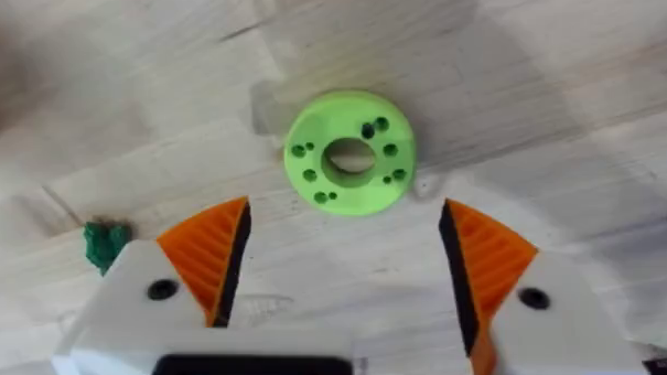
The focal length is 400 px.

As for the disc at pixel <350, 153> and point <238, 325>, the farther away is point <238, 325>.
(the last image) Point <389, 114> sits 24.4 cm from the camera.
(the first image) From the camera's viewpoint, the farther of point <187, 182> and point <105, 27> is point <187, 182>.
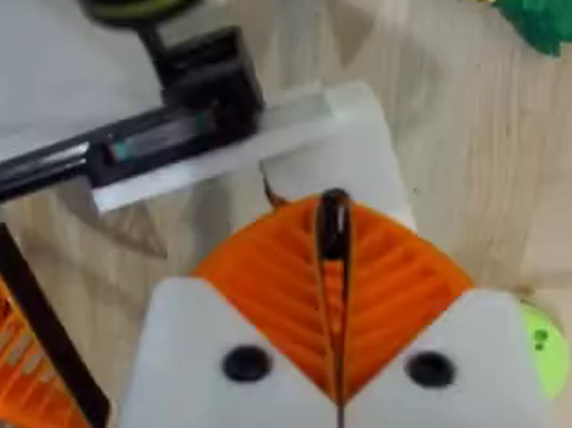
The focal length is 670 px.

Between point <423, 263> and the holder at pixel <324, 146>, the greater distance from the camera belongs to the holder at pixel <324, 146>.
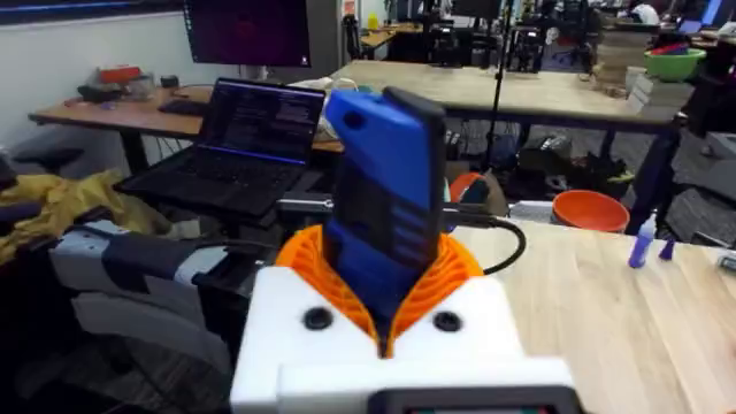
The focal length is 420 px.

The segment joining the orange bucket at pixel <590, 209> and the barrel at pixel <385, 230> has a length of 92.7 cm.
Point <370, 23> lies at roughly 416.1 cm from the camera.
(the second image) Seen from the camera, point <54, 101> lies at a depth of 15.3 cm.
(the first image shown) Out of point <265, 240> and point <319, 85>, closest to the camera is point <319, 85>.
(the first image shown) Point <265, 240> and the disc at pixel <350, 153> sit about 11.1 cm from each other.
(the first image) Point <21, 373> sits 49.5 cm from the camera.
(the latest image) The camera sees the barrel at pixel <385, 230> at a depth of 16.4 cm.
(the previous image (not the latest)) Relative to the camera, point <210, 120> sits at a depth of 18.3 cm.
